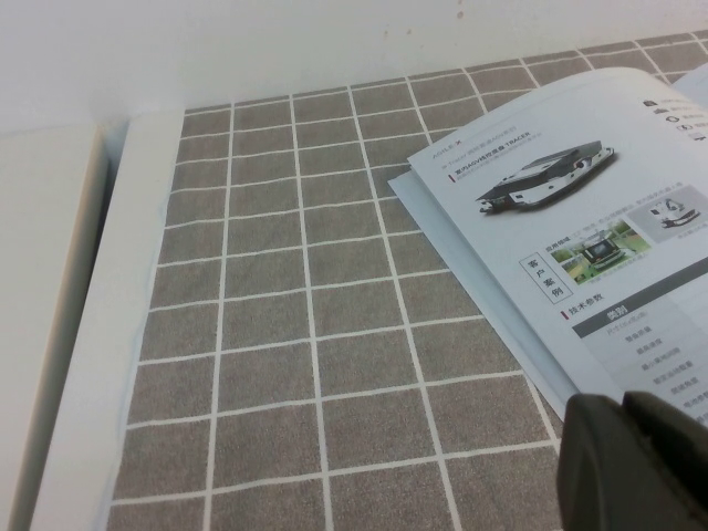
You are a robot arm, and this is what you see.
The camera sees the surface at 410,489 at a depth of 10.9 in.
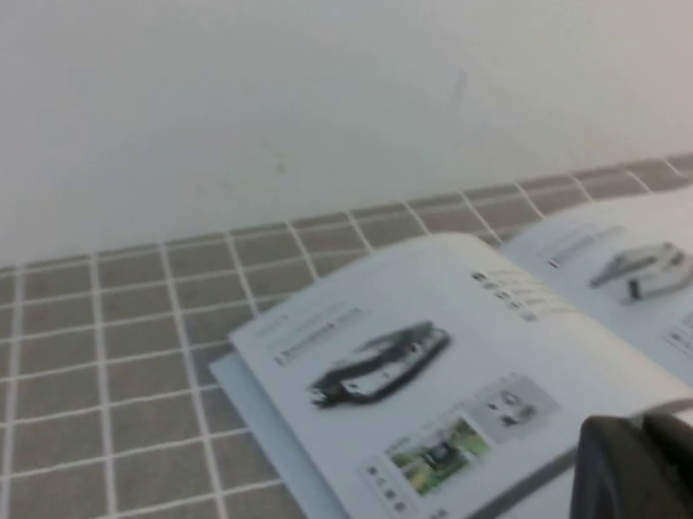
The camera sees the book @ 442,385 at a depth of 15.2 in.
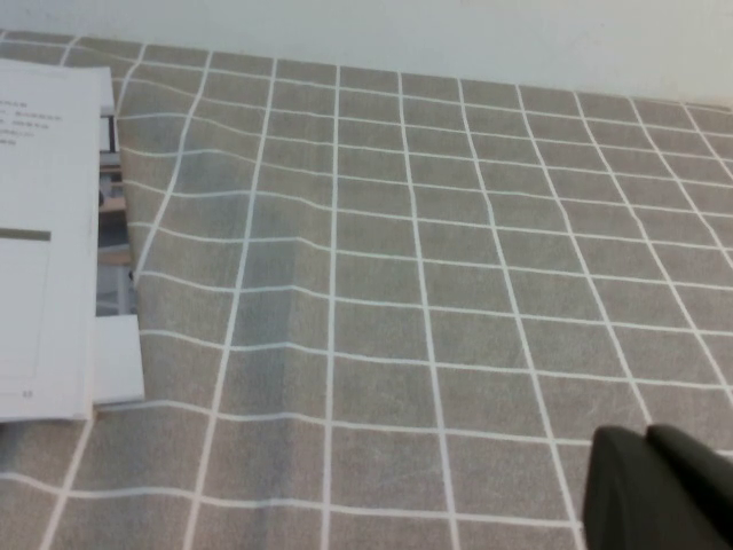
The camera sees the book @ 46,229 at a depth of 13.1 in.
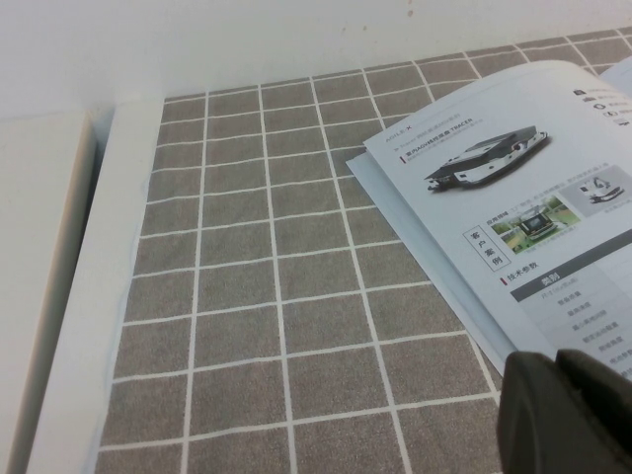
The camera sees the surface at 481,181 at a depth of 14.9 in.
